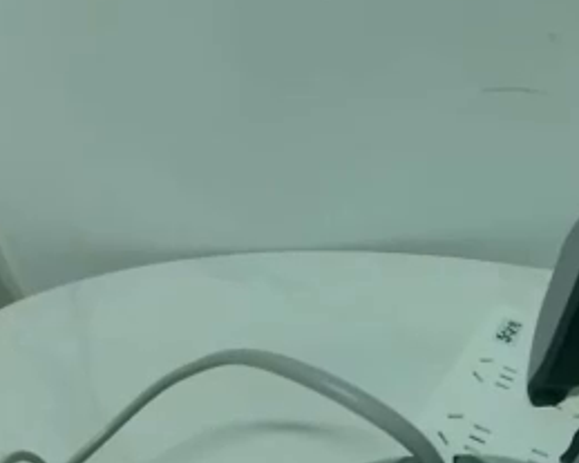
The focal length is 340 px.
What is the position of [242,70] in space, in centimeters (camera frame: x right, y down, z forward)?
(-5.1, -15.2, 33.5)

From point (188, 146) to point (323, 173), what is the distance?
151 millimetres

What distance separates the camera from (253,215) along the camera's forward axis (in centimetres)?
40.0

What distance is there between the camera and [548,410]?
4.38 inches

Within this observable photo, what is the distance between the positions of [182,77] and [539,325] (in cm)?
38.4

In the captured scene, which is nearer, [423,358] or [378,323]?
[423,358]

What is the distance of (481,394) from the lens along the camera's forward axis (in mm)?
134

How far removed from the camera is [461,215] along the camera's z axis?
31.3 cm

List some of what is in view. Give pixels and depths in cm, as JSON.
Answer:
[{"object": "strip", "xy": [490, 381], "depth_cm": 13.9}]

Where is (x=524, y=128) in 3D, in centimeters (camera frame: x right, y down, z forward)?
(20.3, -10.4, 25.6)

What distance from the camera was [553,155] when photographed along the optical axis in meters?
0.253

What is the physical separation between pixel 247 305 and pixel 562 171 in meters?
0.327

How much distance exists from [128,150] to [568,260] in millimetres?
450

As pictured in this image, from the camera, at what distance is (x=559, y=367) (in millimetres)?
108

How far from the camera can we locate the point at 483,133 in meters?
0.273

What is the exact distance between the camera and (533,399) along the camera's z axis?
4.54 inches

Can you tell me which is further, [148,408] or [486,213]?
[486,213]

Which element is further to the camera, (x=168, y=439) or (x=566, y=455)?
(x=168, y=439)
